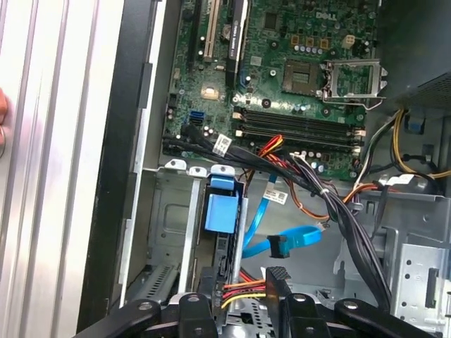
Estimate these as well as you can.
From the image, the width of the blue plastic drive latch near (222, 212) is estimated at 2.1 cm.
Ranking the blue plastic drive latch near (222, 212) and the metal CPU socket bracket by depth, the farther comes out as the metal CPU socket bracket.
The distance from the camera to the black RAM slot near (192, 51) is 34.2 cm.
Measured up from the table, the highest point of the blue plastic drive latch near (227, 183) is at 15.8 cm.
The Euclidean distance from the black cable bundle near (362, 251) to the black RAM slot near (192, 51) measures 28.7 cm.
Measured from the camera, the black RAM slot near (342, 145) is 31.5 cm away.
